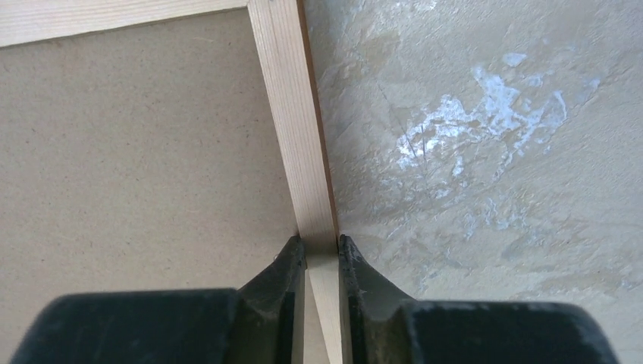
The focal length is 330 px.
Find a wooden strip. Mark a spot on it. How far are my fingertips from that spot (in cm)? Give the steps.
Where the fingertips would meet: pixel (323, 245), depth ≈ 14.8 cm
Wooden strip: pixel (275, 19), depth ≈ 10.5 cm
Ahead = object depth - fingertip depth = 10.5 - 14.8 = -4.3 cm
Right of the fingertips ≈ -1.5 cm
Down from the fingertips ≈ -8.0 cm
Total distance = sqrt(ahead^2 + right^2 + down^2) = sqrt((-4.3)^2 + (-1.5)^2 + (-8.0)^2) = 9.2 cm
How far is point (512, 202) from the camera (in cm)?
15.2
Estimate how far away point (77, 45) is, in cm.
11.4
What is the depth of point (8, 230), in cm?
15.1
